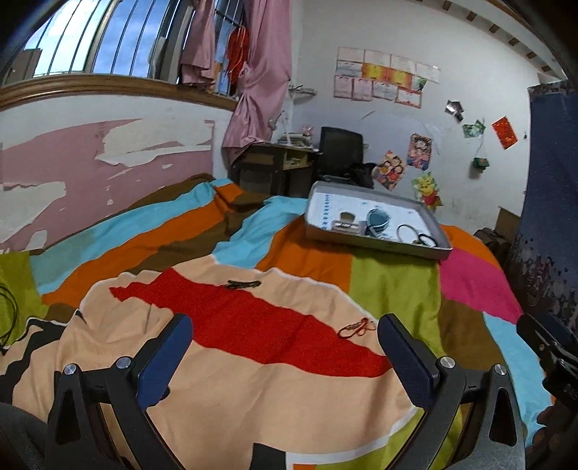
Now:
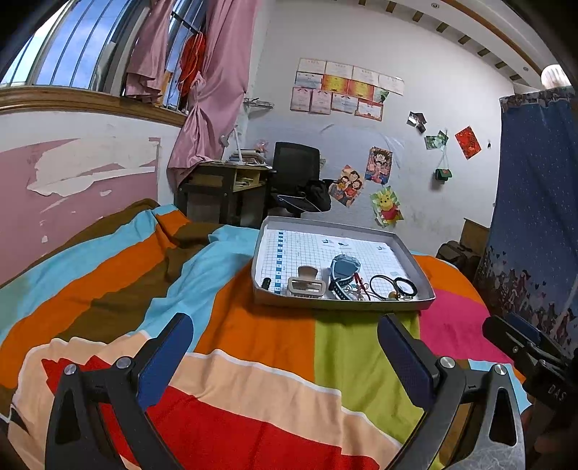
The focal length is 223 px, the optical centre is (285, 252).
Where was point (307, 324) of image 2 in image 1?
[347, 256]
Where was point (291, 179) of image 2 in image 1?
[336, 161]
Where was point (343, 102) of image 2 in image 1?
[383, 90]
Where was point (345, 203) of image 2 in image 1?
[388, 186]
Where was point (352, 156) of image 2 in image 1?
[393, 142]
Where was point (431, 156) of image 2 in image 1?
[469, 144]
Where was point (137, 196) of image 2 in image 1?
[195, 171]
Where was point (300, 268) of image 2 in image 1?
[341, 214]
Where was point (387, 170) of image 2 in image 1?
[427, 156]
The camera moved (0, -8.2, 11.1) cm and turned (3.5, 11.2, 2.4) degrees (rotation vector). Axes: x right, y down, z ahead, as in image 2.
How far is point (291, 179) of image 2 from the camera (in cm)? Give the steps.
Match in image 1: (336, 161)
Lens distortion: too large to triangulate
Depth ~ 187.4 cm
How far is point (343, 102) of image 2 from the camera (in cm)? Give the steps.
Match in image 1: (383, 90)
Lens distortion: too large to triangulate
Depth ~ 182.4 cm
